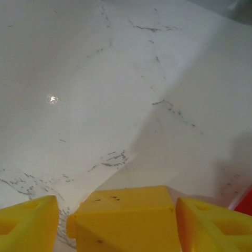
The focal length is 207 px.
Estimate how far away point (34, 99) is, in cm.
11.5
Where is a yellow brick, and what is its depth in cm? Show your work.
Location: (124, 220)
Endpoints: (68, 219), (176, 219)
Apparent span = 176 - 68 = 108 px
Physical span ~ 4.3 cm
Distance = focal length * physical span / apparent span = 207 * 4.3 / 108 = 8.2 cm
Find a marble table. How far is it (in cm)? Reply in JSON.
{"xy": [79, 79], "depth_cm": 11.2}
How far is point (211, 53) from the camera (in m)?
0.104
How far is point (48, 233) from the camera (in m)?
0.082
